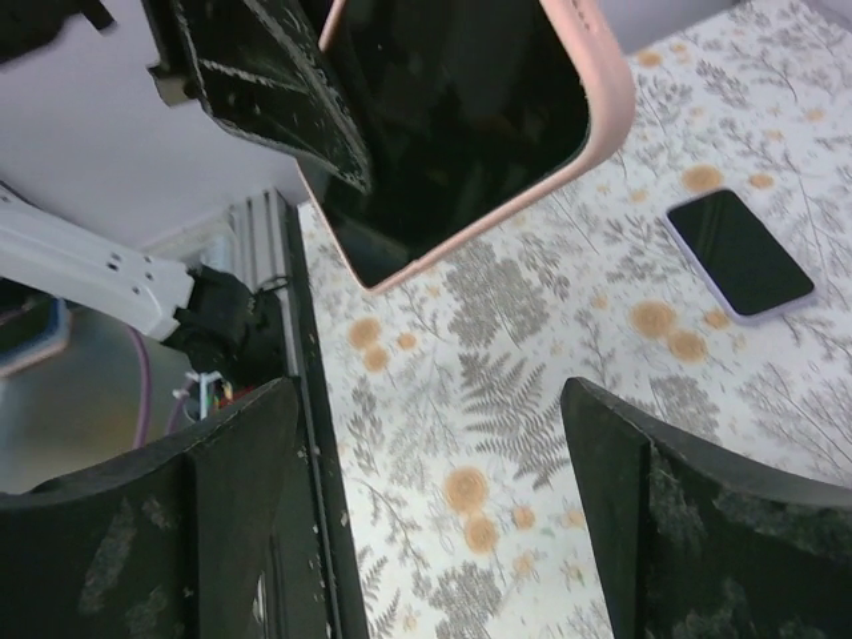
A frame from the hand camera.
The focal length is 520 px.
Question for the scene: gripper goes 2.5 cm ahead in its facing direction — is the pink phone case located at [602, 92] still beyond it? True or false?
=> False
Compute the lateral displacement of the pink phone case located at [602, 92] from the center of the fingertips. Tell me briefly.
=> Roughly 3.3 cm to the right.
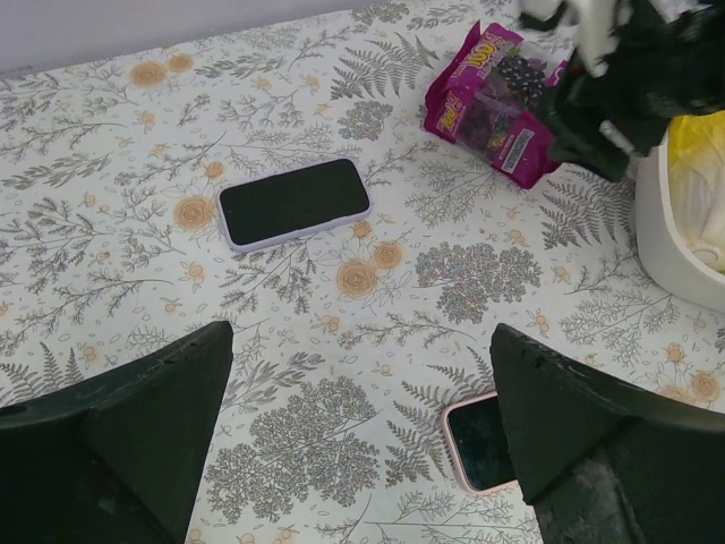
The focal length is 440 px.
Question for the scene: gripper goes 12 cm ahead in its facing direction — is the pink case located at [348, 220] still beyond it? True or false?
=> True
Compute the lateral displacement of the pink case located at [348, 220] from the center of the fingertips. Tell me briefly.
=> Roughly 1.6 cm to the left.
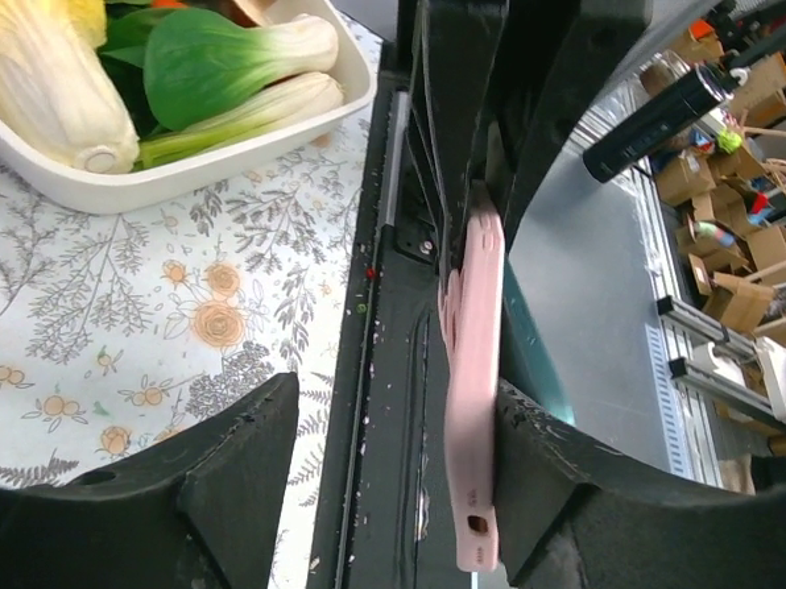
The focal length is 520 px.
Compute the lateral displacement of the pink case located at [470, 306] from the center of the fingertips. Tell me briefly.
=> Roughly 2.3 cm to the right.
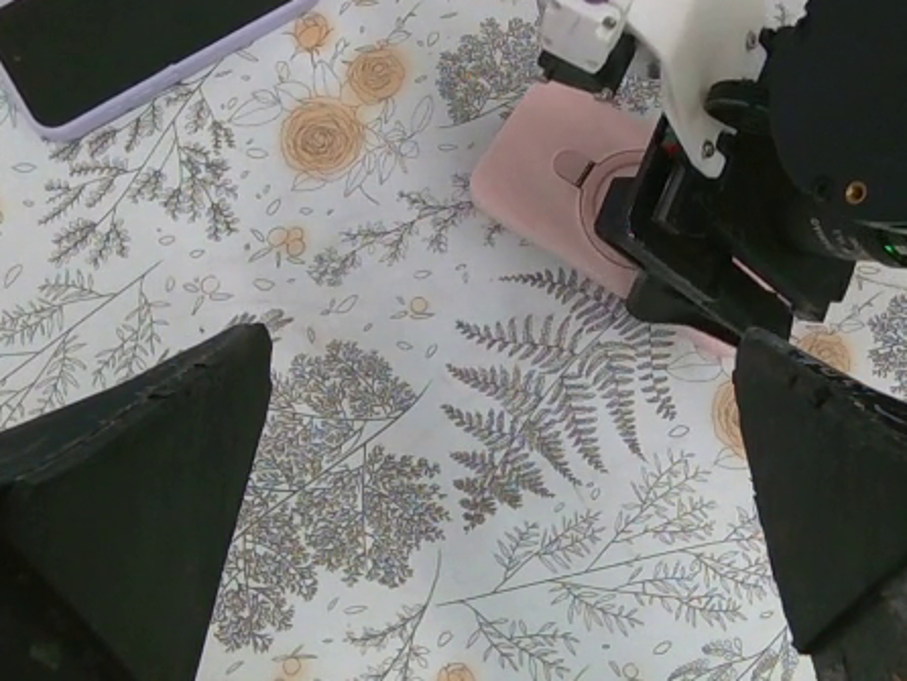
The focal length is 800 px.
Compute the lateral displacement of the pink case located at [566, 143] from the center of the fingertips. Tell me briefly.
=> Roughly 2.8 cm to the right.
